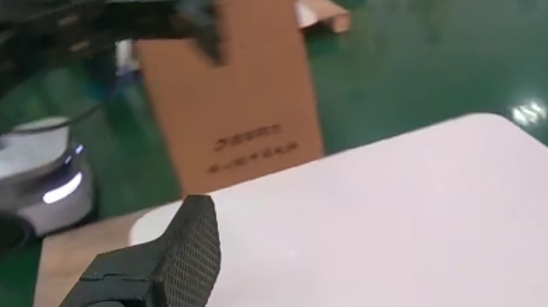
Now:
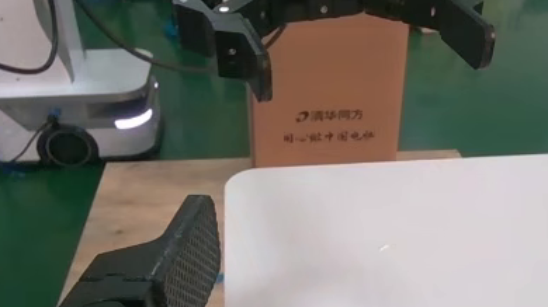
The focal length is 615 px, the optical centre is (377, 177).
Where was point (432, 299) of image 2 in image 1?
[356, 293]
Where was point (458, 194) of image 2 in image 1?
[372, 183]
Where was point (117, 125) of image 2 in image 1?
[47, 198]
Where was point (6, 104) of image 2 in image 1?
out of view
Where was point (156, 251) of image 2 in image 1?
on the gripper
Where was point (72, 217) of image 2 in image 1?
[20, 302]
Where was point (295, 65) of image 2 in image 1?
[202, 96]
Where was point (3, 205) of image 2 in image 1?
out of view
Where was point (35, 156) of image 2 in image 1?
out of view
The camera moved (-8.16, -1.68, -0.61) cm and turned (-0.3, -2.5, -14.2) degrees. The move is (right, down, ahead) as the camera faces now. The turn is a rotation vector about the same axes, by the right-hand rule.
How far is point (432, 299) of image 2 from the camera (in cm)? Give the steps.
Same point in image 1: (356, 293)
Lens distortion: small
With the camera's turn undone = (356, 293) rotated by (0.3, 2.5, 14.2) degrees = (355, 284)
Disparity in x = 355 - 432 = -77 px
Pixels from centre = 355 - 377 = -22 px
Depth = (focal length * move right - pixels from centre * move ahead) / disparity = (615 * (-8.16) - (-22) * (-0.61)) / (-77) = (-5018.4 - 13.42) / (-77) = -5031.82 / (-77) = 65.3 cm
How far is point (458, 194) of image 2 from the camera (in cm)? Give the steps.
Same point in image 1: (372, 183)
Lens distortion: small
With the camera's turn undone = (372, 183) rotated by (0.3, 2.5, 14.2) degrees = (398, 182)
Disparity in x = 398 - 458 = -60 px
Pixels from centre = 398 - 377 = 21 px
Depth = (focal length * move right - pixels from centre * move ahead) / disparity = (615 * (-8.16) - 21 * (-0.61)) / (-60) = (-5018.4 - (-12.81)) / (-60) = -5005.59 / (-60) = 83.4 cm
